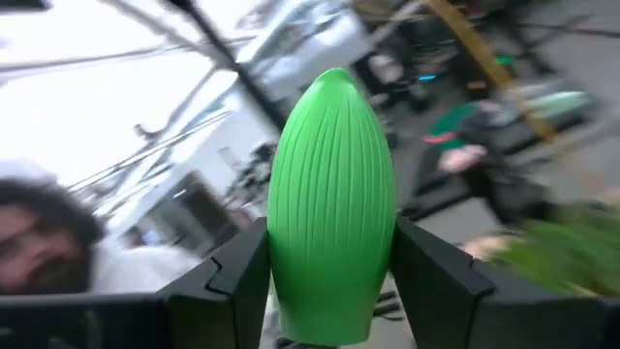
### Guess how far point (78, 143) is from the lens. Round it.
About 356 cm from the camera.

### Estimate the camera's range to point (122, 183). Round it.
About 392 cm from the camera.

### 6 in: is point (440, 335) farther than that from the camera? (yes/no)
no

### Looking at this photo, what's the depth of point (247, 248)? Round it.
The depth is 8 cm.

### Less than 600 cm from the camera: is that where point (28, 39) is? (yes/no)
yes

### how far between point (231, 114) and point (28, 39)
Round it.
It's about 207 cm.

